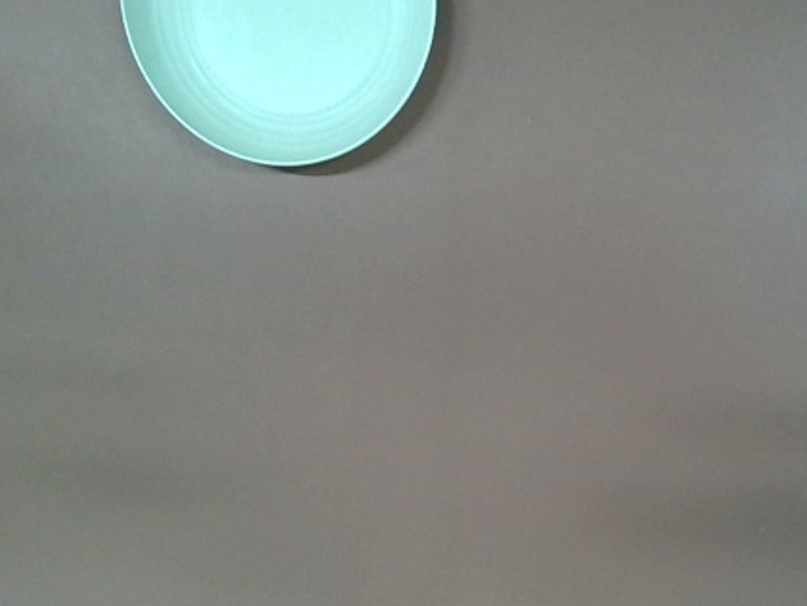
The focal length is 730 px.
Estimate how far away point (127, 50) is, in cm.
54.6
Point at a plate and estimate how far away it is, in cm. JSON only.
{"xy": [279, 36], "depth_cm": 53.6}
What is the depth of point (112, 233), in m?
0.575
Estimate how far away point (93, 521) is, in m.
0.627
